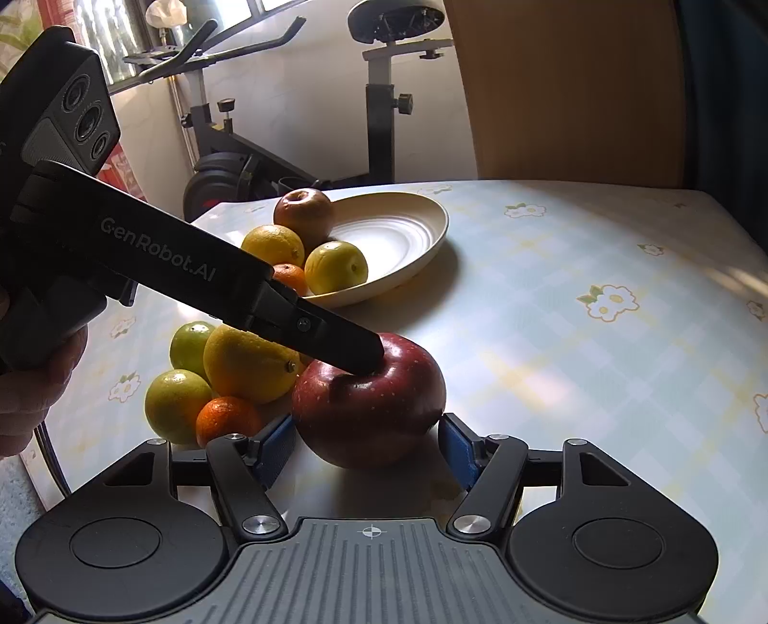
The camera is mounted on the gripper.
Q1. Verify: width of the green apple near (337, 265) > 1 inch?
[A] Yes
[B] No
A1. A

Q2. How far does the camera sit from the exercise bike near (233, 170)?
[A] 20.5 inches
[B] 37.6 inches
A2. B

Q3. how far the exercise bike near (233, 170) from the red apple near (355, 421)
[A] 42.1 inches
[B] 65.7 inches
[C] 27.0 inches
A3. A

